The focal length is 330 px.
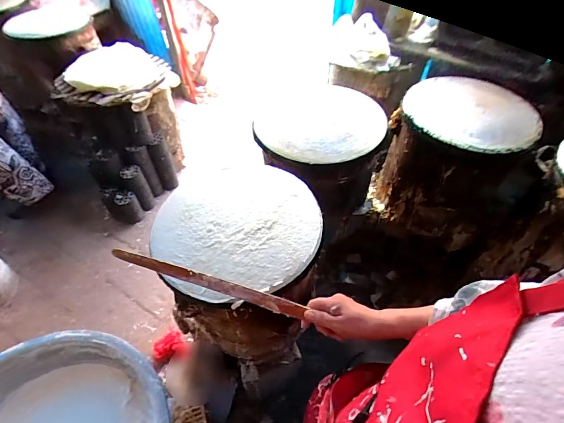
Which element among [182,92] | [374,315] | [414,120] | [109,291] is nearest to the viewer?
[374,315]

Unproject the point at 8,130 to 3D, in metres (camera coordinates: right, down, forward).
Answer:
(-1.334, -0.395, 1.636)

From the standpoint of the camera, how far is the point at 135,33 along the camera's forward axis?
7.978ft

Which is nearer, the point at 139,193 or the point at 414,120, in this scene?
the point at 414,120

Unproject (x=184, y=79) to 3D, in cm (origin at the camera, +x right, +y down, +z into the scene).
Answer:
(-74.9, -101.2, 255.9)

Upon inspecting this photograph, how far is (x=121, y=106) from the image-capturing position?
145.3 cm

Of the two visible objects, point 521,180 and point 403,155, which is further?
point 521,180

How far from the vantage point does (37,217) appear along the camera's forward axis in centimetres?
196.0

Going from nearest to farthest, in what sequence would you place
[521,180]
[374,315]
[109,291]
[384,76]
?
[374,315] → [521,180] → [384,76] → [109,291]

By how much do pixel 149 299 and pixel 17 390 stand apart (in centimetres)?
83.7

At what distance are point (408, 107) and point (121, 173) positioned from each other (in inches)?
54.32

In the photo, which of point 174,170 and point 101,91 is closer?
point 101,91

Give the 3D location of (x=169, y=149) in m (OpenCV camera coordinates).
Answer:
(-0.637, -0.354, 1.906)

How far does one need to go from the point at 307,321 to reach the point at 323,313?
3.4 cm

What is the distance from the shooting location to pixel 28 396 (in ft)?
2.536

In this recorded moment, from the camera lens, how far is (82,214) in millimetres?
2023

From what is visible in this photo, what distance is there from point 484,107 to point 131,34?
2417mm

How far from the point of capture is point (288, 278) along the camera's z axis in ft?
2.220

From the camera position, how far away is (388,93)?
1469mm

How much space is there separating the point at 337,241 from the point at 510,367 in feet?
3.312

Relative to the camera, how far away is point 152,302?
160.6cm

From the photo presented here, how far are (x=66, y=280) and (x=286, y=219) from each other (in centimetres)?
142.6

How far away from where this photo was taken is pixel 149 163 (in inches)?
70.71
